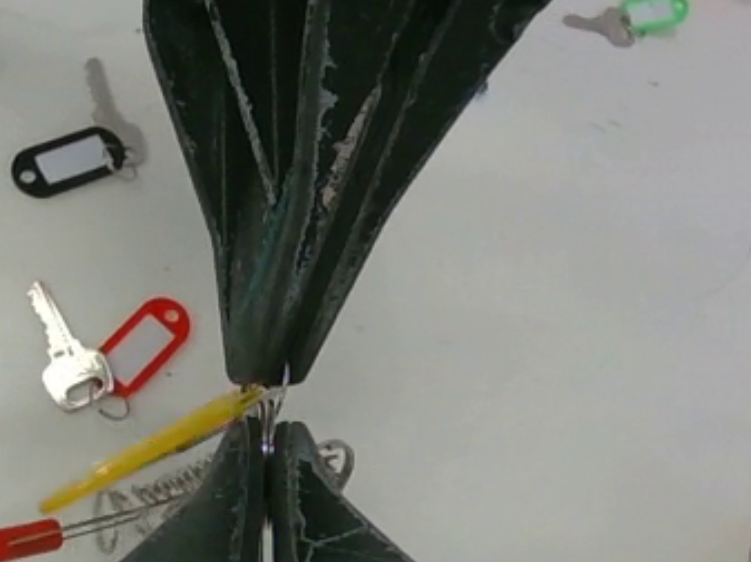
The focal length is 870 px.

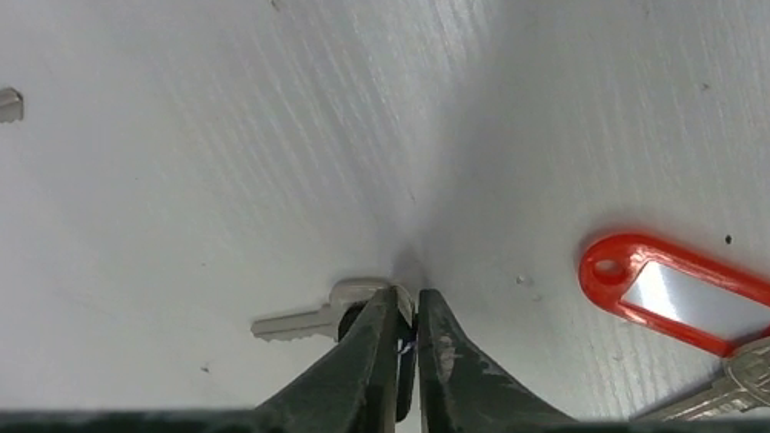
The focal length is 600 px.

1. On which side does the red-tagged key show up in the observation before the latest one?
left
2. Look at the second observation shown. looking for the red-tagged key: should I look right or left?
right
